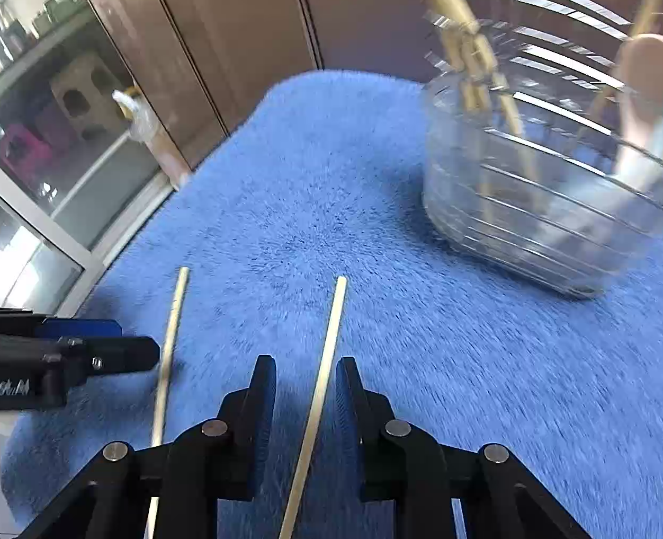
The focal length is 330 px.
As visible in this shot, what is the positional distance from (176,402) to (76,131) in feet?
3.10

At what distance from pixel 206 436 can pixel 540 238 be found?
166 mm

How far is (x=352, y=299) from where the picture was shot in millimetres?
188

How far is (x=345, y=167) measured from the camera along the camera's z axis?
0.797 feet

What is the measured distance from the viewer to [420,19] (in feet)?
0.75

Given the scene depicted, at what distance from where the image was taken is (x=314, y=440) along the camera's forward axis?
151 millimetres

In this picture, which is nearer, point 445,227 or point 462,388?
point 462,388

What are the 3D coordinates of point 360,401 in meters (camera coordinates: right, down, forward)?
(0.009, 0.040, 0.095)

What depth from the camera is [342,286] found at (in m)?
0.19

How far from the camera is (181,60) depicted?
1.441 ft

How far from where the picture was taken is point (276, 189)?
244 mm

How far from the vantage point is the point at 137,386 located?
180 mm

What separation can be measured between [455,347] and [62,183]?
1.04m

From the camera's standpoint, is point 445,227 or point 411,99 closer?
point 445,227

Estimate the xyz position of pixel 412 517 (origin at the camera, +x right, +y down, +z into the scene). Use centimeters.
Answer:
(1.7, 4.9, 5.0)

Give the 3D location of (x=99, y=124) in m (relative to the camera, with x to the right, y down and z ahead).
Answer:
(-0.684, -0.447, 0.726)

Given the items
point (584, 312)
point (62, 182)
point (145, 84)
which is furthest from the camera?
point (62, 182)

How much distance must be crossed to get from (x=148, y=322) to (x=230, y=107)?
0.44 meters

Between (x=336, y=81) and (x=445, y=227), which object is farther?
(x=336, y=81)

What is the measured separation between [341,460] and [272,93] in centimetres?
34.9

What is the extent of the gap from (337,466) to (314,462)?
12mm

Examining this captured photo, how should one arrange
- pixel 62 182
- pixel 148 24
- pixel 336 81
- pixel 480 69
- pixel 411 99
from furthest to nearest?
pixel 62 182, pixel 148 24, pixel 336 81, pixel 411 99, pixel 480 69

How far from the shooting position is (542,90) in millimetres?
120
